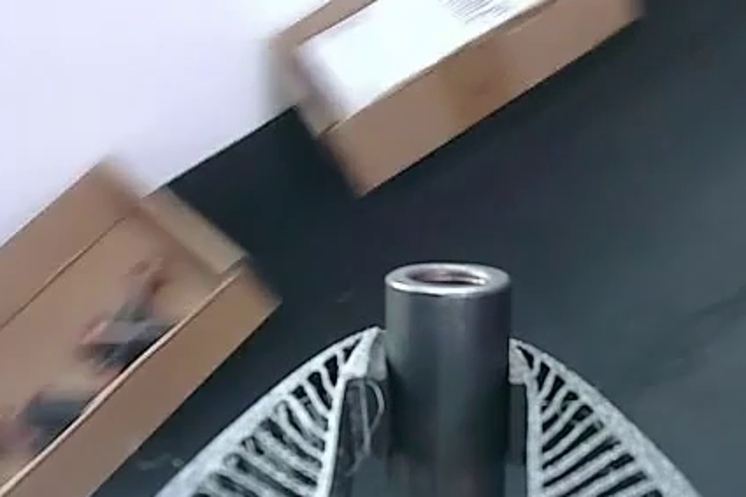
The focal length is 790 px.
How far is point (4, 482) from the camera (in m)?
0.380
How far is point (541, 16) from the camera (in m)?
0.413
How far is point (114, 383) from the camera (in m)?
0.358
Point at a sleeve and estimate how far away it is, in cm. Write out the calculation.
Pixel: (450, 387)
Edges: (392, 392), (508, 392)
Apparent size = 508 − 392 = 116 px
True size ≈ 1.8 cm
Distance from the camera = focal length × true size / apparent size = 790 × 1.8 / 116 = 12.3 cm
